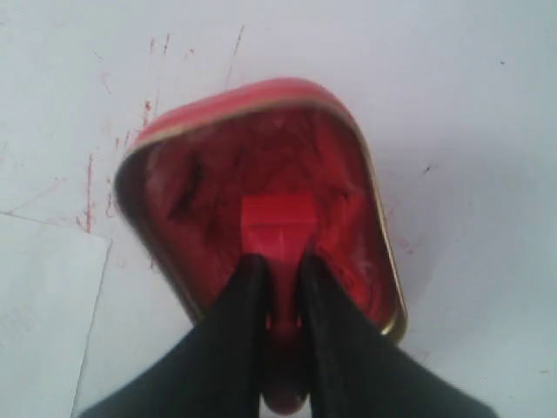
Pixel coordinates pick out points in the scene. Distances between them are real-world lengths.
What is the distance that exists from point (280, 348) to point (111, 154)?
0.359 feet

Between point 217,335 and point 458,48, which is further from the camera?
point 458,48

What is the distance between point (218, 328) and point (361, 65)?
128 millimetres

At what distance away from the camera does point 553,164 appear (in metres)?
0.191

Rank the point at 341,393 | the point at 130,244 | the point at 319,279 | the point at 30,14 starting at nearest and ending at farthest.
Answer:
the point at 341,393 < the point at 319,279 < the point at 30,14 < the point at 130,244

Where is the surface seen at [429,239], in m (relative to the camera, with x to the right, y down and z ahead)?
(0.069, 0.022, 0.195)

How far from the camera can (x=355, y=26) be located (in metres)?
0.169

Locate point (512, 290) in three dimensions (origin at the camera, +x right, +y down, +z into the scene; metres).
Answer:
(0.111, 0.047, 0.205)

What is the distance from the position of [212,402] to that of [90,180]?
137 millimetres

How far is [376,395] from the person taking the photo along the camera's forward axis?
61 millimetres

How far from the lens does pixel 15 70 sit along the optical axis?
0.163 meters

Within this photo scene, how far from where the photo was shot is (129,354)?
198 mm

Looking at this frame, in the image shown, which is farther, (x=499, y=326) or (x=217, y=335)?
(x=499, y=326)

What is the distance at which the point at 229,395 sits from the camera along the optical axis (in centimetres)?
6.2

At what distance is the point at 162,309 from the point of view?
0.194 m

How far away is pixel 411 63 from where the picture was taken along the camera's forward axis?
0.175 meters

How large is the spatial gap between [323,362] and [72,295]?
0.496ft

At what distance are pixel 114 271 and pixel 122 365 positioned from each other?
4.7 centimetres

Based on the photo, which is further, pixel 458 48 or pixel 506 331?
pixel 506 331

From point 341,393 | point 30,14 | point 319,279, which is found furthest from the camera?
point 30,14

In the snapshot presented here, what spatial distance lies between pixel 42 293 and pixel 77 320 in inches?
0.75

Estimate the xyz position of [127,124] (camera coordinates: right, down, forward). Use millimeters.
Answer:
(-59, -26, 171)

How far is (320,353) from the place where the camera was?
2.97 inches
